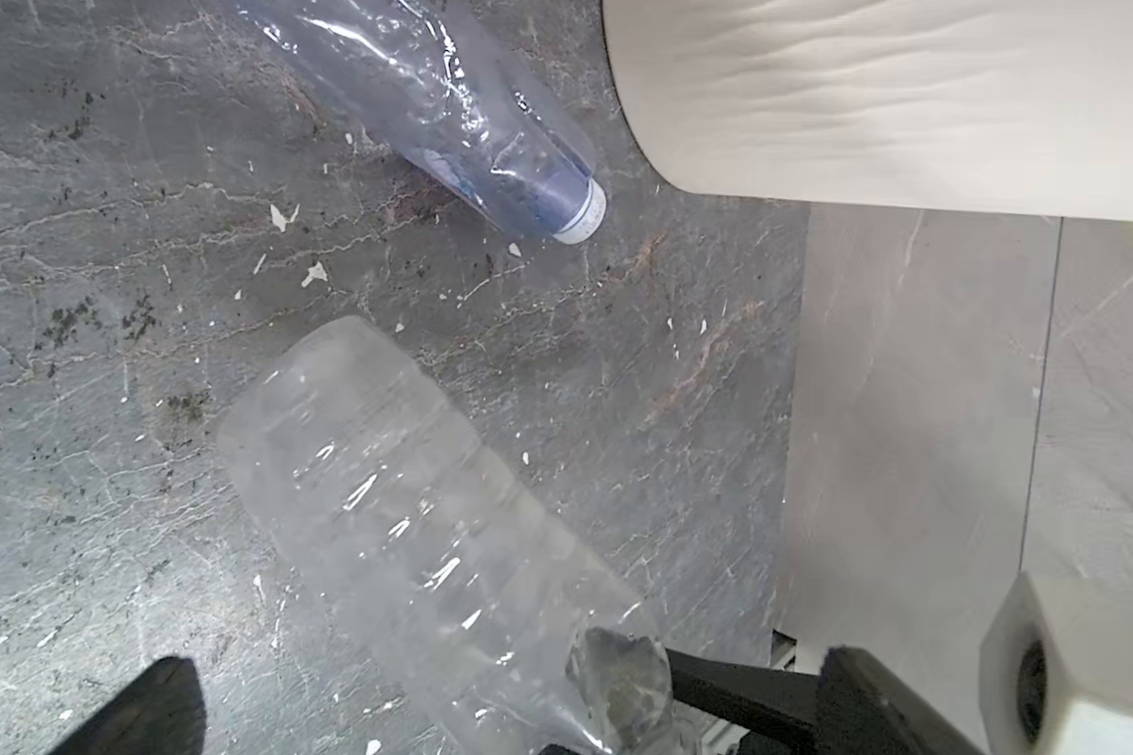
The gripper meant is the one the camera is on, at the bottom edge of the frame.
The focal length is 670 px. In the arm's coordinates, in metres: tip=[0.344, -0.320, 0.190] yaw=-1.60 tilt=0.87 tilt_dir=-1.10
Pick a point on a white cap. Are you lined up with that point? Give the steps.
White cap: pixel (584, 218)
Where the gripper would land if it went straight down: (112, 452)
Error right in the image ≈ 0.187 m
Error up in the image ≈ 0.074 m
Image right, in the arm's axes = (cos(yaw), sin(yaw)) = (cos(-1.60), sin(-1.60)) = (-0.029, -1.000)
Image up, in the arm's axes = (-sin(yaw), cos(yaw)) = (1.000, -0.029)
Move = error right × image right + error up × image up = 0.187 × (-0.029, -1.000) + 0.074 × (1.000, -0.029) = (0.069, -0.189) m
Target = tip + move = (0.344, -0.320) + (0.069, -0.189) = (0.413, -0.509) m
Distance to move = √(0.069² + (-0.189)²) = 0.201 m
Lined up (within 0.02 m)? 0.201 ≥ 0.02, so no
